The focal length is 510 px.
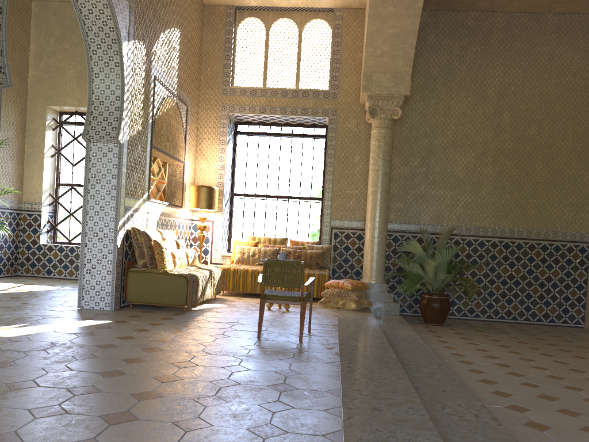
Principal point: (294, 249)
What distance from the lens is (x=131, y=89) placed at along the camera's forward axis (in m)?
9.72

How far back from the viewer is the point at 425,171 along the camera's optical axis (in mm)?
13887

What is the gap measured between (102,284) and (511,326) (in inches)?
392

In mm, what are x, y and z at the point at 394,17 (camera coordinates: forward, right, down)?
(11835, 2333, -5386)

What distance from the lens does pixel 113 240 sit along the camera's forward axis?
9414mm

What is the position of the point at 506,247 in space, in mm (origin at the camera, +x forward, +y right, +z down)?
(13754, 5724, -62)

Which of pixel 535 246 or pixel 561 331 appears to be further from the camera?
pixel 535 246

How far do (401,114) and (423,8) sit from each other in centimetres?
329

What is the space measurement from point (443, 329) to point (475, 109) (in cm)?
610

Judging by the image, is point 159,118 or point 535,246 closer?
point 159,118

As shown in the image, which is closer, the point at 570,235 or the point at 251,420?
the point at 251,420

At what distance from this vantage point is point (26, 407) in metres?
4.19

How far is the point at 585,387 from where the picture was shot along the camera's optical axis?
742 centimetres

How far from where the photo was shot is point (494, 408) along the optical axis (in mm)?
6139

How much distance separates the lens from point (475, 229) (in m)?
13.8

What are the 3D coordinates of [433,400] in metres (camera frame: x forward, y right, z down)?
(5.71, 1.56, 1.69)

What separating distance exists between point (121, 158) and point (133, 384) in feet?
18.2

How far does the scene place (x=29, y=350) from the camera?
241 inches

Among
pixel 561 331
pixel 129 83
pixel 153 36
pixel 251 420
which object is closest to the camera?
pixel 251 420

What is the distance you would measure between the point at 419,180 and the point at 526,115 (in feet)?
10.8

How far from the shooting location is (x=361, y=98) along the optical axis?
13423 millimetres

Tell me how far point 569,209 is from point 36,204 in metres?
14.9

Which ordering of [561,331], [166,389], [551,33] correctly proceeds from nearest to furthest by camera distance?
[166,389] → [561,331] → [551,33]
